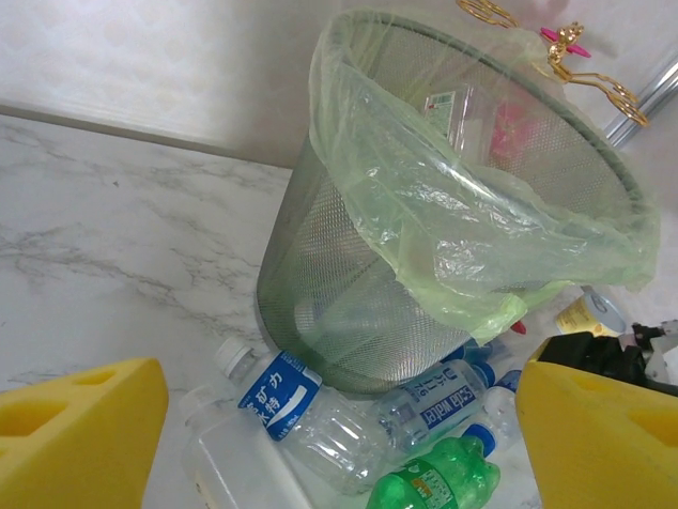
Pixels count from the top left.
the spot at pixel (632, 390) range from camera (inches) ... 3.0
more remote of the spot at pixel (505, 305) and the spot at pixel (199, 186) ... spot at pixel (199, 186)
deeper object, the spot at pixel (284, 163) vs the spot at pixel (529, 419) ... spot at pixel (284, 163)
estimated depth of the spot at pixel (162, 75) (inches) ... 20.2
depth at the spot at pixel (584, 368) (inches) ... 14.8
